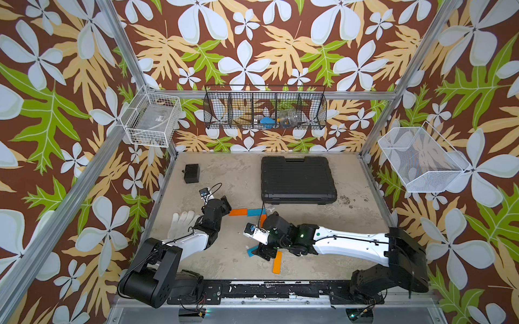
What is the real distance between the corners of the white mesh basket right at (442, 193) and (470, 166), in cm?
13.1
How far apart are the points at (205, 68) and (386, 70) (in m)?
0.805
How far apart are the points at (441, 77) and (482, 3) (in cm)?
20.8
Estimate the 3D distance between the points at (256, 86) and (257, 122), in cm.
16.6
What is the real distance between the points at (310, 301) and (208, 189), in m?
0.586
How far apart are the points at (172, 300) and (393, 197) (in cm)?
109.3
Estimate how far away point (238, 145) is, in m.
1.240
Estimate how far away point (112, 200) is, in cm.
73.2
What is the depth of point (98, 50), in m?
0.682
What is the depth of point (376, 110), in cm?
104.4
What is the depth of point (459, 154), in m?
0.655
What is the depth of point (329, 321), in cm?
74.2
